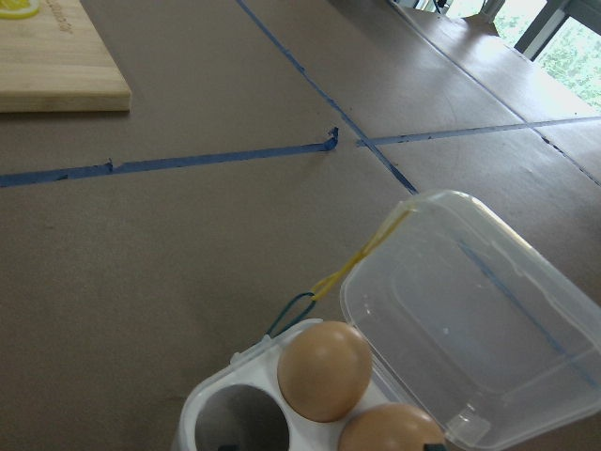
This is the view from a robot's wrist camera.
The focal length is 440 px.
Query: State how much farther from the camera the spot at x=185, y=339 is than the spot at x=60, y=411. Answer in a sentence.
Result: The additional distance from the camera to the spot at x=185, y=339, beyond the spot at x=60, y=411, is 4.5 centimetres.
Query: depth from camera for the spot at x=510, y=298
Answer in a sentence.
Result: The camera is separated from the spot at x=510, y=298 by 18.7 centimetres.
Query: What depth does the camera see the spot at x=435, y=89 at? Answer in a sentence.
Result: The spot at x=435, y=89 lies at roughly 65.9 centimetres from the camera.
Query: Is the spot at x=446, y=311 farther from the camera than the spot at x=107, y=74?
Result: no
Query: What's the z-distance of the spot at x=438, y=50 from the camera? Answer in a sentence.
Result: Judging by eye, the spot at x=438, y=50 is 80.8 centimetres from the camera.
